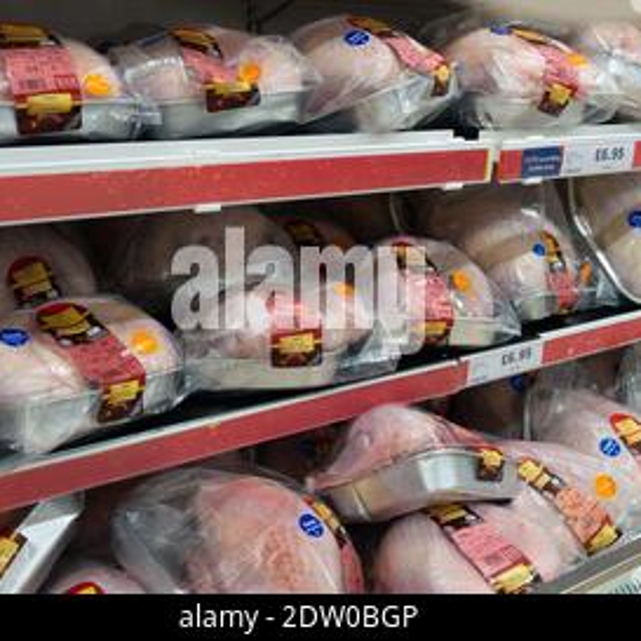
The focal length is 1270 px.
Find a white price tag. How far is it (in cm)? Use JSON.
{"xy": [505, 362], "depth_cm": 133.4}
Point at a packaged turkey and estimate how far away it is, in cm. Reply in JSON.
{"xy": [233, 536], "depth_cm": 113.1}
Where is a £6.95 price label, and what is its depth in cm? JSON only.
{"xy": [597, 158], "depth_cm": 133.3}
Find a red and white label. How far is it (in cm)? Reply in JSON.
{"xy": [97, 358], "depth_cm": 107.8}
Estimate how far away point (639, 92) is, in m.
1.384
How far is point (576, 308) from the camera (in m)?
1.450
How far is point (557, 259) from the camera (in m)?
1.416
